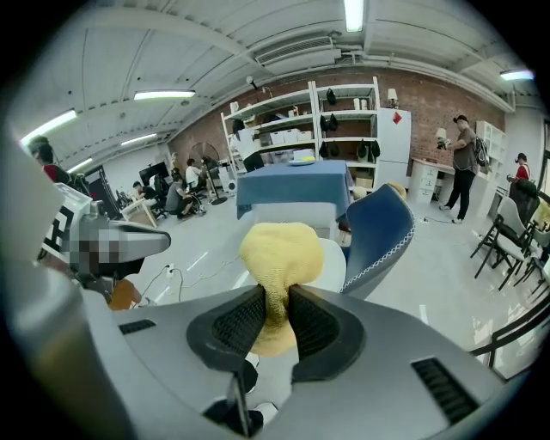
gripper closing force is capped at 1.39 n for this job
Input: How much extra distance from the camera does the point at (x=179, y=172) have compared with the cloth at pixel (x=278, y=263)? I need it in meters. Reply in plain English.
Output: Depth-wise, the point at (x=179, y=172) exceeds the cloth at pixel (x=278, y=263) by 3.03 m.
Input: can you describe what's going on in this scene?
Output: a gripper is holding a soft, crumpled piece of fabric up in a big, bright room with a brick wall and white shelves. there's a covered table and some chairs nearby, and several people are around the room, some sitting at desks on the left and one standing on the right.
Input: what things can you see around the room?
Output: there's a covered table, chairs, white shelves, desks, a standing fan, ceiling lights, a tall white cabinet or fridge and several people.
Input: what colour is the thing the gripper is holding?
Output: pale yellow
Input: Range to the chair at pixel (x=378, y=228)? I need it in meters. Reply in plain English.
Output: Relative to the camera, the chair at pixel (x=378, y=228) sits at a depth of 0.35 m.
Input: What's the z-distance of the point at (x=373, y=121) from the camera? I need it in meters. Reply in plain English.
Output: From the lens, the point at (x=373, y=121) is about 1.67 m away.
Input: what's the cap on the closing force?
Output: 1.39 n
